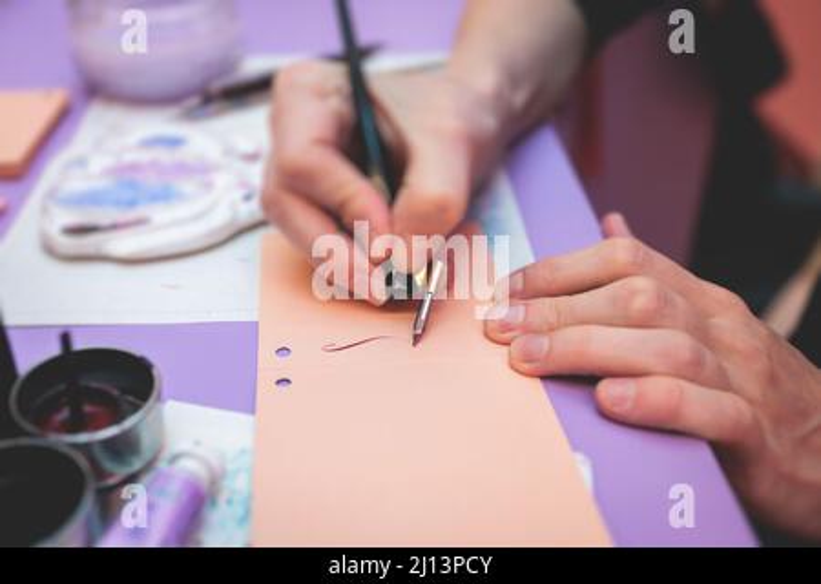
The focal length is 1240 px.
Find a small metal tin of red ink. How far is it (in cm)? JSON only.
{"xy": [104, 409], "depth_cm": 42.7}
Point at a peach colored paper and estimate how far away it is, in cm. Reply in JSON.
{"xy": [402, 431], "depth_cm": 44.4}
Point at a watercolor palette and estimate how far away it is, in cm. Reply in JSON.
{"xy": [150, 198], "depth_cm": 56.9}
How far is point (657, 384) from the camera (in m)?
0.449
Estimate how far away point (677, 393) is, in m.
0.446
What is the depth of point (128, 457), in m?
0.422
